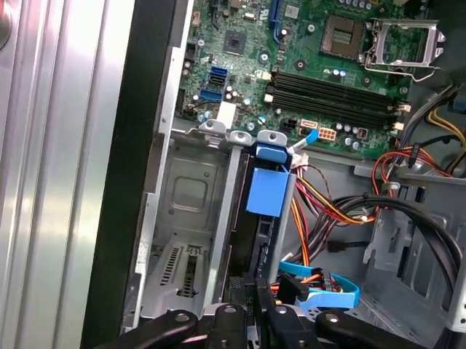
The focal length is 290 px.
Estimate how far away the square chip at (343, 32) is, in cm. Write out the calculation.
Actual size: about 4.1 cm
Edges: (338, 56), (347, 18)
Size in the image = sqrt((347 - 338)^2 + (56 - 18)^2) = 39 px
Depth = focal length * actual size / size in the image = 290 * 4.1 / 39 = 30.5 cm
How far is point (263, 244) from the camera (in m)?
0.18
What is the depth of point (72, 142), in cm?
30.7
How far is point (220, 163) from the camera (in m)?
0.32
